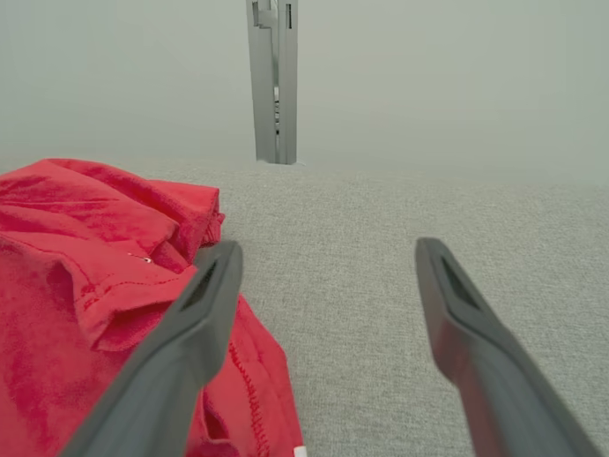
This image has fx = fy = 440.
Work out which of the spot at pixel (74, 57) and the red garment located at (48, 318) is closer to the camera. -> red garment located at (48, 318)
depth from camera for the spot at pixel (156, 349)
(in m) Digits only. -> 0.078
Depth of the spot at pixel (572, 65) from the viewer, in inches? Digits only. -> 25.4
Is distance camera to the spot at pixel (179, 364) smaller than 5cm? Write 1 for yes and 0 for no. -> 0
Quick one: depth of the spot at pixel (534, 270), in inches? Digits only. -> 12.3
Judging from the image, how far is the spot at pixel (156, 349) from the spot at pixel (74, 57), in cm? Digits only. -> 83.7
